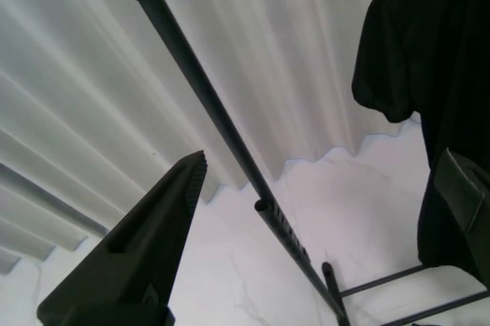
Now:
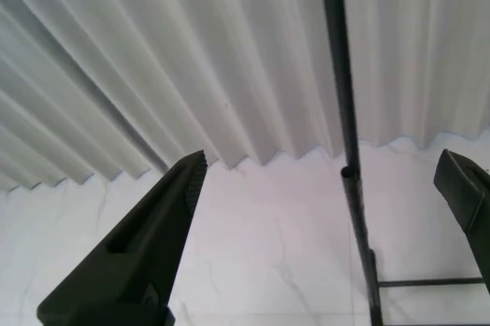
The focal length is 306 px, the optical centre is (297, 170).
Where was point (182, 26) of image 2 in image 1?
[86, 87]
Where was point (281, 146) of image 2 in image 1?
[220, 180]
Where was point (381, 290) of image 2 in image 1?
[345, 299]
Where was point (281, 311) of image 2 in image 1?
out of view
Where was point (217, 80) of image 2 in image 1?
[137, 132]
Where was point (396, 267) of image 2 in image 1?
[354, 273]
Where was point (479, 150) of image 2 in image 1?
[403, 144]
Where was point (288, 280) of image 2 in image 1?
[254, 315]
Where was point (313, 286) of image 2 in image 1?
[280, 314]
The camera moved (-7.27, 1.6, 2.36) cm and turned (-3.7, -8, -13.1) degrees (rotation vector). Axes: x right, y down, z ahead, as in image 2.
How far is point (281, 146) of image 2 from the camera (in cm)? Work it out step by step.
Same point in image 1: (220, 180)
Lens distortion: small
With the camera's turn undone = (220, 180) rotated by (3.7, 8, 13.1) degrees = (266, 148)
Shift in x = 266 - 281 = -15 px
Pixels from centre = 266 - 297 = -31 px
Depth = (focal length * move right - pixels from centre * move ahead) / shift = (306 * (-7.27) - (-31) * 2.36) / (-15) = (-2224.62 - (-73.16)) / (-15) = -2151.46 / (-15) = 143.4 cm
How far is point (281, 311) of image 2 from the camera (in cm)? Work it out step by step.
Same point in image 1: out of view, so can't triangulate
Estimated depth: about 104.1 cm
